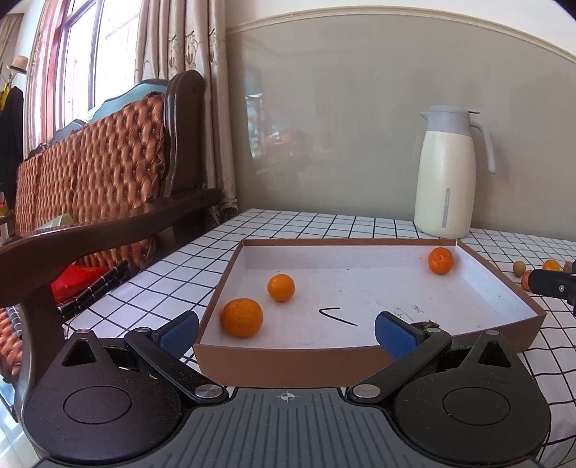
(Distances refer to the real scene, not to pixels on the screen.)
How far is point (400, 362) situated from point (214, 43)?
0.81m

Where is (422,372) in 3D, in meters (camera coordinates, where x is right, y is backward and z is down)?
(0.041, -0.069, 0.038)

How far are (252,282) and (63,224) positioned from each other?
30.82 inches

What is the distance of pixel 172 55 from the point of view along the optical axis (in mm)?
582

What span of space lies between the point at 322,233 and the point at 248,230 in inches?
5.96

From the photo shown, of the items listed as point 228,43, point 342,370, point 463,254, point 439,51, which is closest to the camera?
point 342,370

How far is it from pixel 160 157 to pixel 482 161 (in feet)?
2.57

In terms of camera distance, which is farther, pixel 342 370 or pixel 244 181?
pixel 244 181

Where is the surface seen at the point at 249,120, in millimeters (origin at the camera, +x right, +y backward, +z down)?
(-106, -677, -352)

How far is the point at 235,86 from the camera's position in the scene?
2.137 feet

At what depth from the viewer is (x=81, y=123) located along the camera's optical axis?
2.507 ft

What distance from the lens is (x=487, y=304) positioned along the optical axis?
0.878ft

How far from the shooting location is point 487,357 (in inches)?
2.83

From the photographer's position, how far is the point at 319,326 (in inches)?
10.35

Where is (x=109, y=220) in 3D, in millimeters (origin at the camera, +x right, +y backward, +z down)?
(-307, -390, -48)

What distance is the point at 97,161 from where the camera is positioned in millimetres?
655

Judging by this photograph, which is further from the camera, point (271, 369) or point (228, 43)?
point (228, 43)

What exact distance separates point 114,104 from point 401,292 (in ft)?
3.14

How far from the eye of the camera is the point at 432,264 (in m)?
0.35

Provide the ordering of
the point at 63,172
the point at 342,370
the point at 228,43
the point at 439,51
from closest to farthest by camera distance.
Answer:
the point at 342,370 → the point at 439,51 → the point at 228,43 → the point at 63,172

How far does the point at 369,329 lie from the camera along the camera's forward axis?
0.25m

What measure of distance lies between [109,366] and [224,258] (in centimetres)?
37.2
